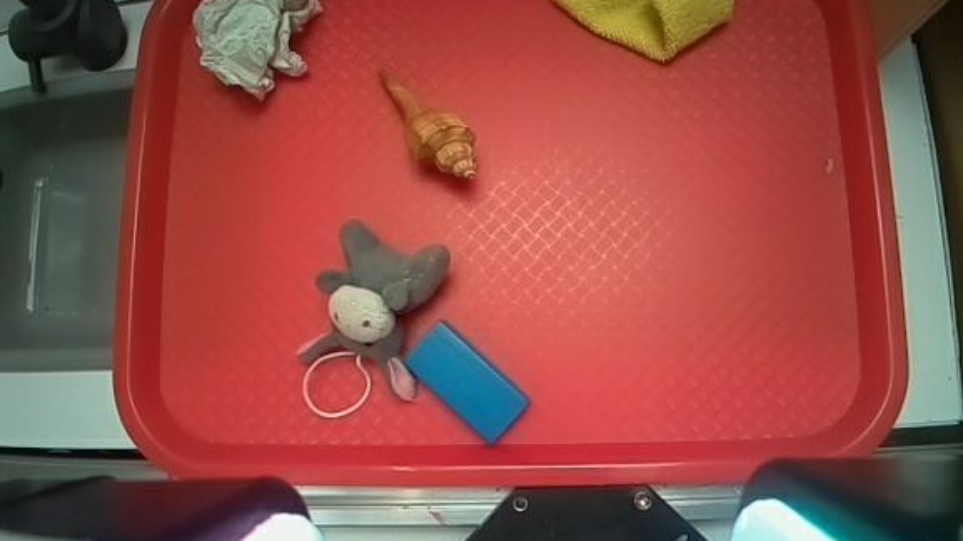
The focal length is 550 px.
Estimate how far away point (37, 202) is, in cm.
33.6
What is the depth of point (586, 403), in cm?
29.1
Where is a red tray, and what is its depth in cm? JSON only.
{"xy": [670, 237], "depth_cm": 29.6}
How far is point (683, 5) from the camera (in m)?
0.281
